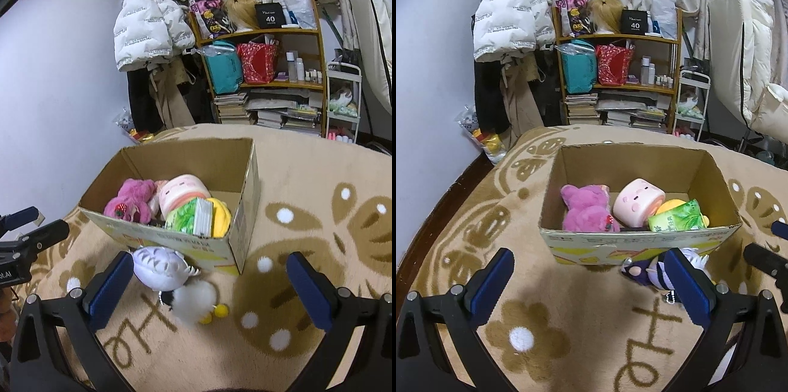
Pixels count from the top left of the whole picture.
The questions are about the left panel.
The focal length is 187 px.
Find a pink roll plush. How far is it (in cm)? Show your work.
Pixel: (180, 189)
Endpoints: (159, 203), (202, 182)
Size in the image = √((202 − 159)² + (203 − 182)²) = 48 px
Physical size ≈ 7.4 cm
Depth = focal length × physical size / size in the image = 187 × 7.4 / 48 = 28.8 cm
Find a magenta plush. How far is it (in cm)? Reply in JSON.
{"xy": [131, 200], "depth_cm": 26.1}
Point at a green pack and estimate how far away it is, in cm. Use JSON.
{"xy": [185, 217], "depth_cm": 20.1}
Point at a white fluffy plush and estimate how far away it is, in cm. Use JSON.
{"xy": [194, 298], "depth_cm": 18.2}
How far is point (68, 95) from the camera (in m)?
0.766
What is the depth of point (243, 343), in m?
0.165
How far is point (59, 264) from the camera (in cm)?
30.4
